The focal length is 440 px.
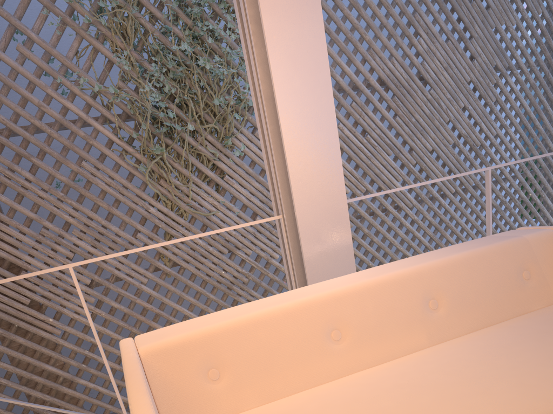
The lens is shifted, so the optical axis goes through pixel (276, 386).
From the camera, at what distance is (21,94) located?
2.05 m

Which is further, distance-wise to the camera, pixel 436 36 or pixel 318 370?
pixel 436 36

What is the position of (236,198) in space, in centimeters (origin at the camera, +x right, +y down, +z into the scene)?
(-24, -113, 267)

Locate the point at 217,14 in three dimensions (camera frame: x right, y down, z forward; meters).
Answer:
(-0.31, -1.96, 2.34)

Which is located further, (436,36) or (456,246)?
(436,36)

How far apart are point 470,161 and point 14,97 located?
11.1ft

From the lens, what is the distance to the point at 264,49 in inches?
42.1

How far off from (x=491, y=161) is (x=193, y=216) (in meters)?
2.49

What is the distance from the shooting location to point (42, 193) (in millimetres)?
2184

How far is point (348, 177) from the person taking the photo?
9.55 ft

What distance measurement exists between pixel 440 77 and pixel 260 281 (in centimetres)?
189

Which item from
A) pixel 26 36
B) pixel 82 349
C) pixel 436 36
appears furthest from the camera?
pixel 26 36

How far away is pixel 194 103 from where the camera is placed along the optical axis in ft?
7.80

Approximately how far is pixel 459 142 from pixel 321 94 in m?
2.70

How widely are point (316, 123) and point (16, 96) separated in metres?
3.23

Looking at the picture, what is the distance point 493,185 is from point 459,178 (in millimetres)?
371

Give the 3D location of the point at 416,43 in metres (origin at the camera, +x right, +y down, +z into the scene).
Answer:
(0.90, -2.21, 2.87)

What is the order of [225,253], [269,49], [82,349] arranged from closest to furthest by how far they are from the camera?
1. [269,49]
2. [82,349]
3. [225,253]

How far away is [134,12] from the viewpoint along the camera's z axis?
6.93 ft

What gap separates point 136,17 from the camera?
2171 millimetres

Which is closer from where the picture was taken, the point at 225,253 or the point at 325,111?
the point at 325,111

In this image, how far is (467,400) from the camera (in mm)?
636

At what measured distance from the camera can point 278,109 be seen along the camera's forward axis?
3.43ft
